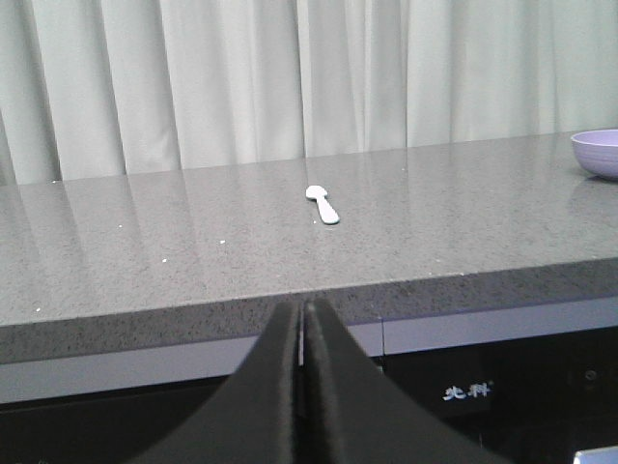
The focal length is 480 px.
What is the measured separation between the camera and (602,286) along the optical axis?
46.5 cm

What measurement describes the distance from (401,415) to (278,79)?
987mm

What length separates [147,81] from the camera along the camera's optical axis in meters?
0.987

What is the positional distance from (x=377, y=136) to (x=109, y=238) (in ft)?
2.054

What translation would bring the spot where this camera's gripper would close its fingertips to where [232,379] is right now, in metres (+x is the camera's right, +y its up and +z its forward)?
(-0.012, 0.001, -0.039)

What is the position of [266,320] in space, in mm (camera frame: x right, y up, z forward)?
(-30, -104, 453)

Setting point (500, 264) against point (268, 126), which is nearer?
point (500, 264)

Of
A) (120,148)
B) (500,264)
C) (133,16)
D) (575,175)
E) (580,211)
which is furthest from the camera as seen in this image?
(120,148)

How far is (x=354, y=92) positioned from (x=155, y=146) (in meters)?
0.446

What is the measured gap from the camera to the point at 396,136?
1060 millimetres

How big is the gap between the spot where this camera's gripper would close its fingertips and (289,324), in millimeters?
20

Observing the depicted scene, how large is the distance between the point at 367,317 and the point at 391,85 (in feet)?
2.266

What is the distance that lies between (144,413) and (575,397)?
453 mm

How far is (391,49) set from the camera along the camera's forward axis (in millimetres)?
1005

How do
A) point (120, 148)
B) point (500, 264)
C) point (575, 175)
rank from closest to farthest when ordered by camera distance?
point (500, 264), point (575, 175), point (120, 148)

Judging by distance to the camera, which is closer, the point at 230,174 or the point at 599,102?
the point at 230,174

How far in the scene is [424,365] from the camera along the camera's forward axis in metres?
0.489

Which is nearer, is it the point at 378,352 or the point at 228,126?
the point at 378,352

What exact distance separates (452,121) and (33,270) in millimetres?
866

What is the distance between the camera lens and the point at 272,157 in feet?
3.451

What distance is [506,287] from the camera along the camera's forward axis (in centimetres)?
45.8

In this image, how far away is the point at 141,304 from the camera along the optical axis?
448mm

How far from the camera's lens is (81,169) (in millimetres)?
1033

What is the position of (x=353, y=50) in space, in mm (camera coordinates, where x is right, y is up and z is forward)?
(117, 339, 1012)

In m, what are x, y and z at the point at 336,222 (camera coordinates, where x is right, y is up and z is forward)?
(0.049, -0.016, 0.616)

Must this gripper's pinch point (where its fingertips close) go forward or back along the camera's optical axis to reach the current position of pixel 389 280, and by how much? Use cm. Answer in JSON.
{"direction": "forward", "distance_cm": 33.0}

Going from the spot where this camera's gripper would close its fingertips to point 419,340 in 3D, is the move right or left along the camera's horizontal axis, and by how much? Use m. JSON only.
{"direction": "right", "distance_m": 0.121}
